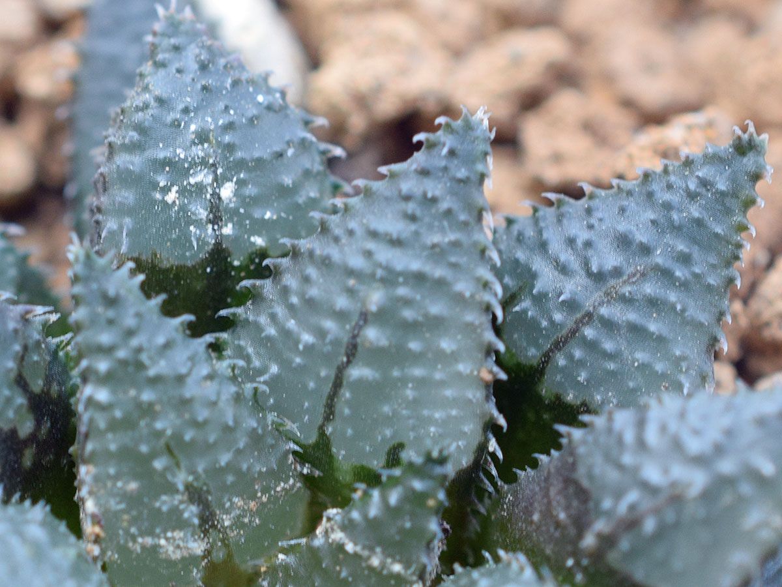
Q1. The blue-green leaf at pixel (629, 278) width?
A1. 13 mm

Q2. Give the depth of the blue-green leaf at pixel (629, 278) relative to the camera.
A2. 65 mm

